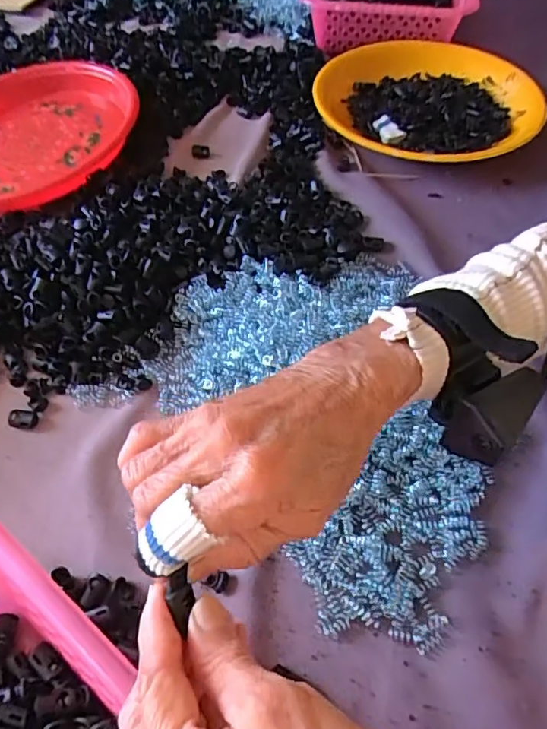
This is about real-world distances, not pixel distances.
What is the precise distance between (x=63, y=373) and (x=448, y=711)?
335 millimetres

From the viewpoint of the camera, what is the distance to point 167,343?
0.432 meters

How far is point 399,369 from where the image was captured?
264 mm

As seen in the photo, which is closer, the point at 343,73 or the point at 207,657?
the point at 207,657

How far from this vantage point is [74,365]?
1.351 ft

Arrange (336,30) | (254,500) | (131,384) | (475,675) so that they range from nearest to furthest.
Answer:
(254,500), (475,675), (131,384), (336,30)

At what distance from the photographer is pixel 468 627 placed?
325 mm

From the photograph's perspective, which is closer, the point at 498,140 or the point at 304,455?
the point at 304,455

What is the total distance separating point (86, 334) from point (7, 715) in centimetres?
24.8

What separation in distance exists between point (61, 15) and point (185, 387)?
74.4 cm

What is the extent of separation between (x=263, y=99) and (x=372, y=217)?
0.236 meters

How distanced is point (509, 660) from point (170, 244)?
0.383 meters

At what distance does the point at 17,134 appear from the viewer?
0.591m

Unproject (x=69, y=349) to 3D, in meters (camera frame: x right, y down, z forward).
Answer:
(-0.166, -0.013, 0.415)

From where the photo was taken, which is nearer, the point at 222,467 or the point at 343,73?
the point at 222,467

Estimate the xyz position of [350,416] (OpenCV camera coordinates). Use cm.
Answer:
(3.3, 2.2, 24.2)

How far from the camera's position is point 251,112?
0.630 meters

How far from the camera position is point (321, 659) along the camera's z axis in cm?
32.0

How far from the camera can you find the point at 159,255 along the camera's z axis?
45.1 cm

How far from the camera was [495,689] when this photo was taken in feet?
1.007

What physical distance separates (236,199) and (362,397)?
32.2cm

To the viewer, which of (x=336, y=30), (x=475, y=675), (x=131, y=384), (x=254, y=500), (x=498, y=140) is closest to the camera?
(x=254, y=500)

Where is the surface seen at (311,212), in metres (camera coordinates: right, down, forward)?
(0.036, -0.153, 0.523)
